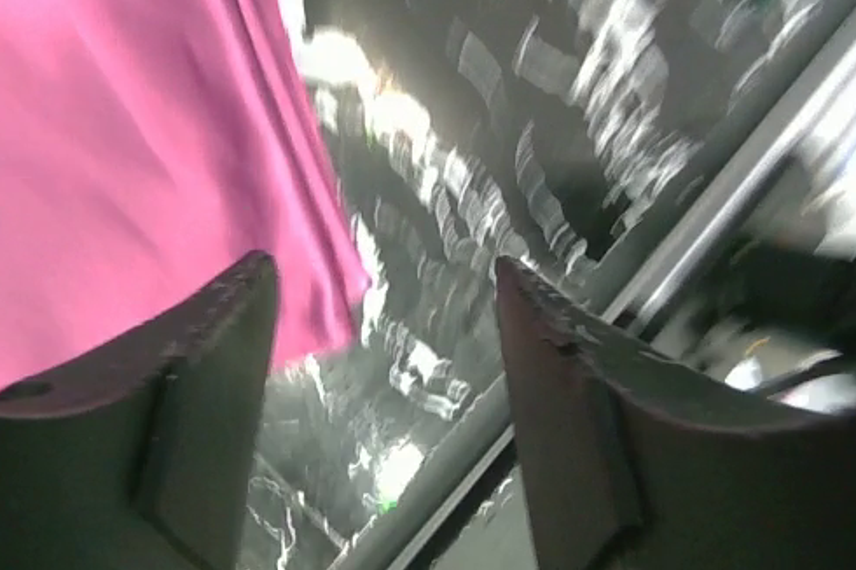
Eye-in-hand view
[request] Give the straight-line distance between the cloth at pixel (75,126) and the tool tip. [m]
[reply] 0.132 metres
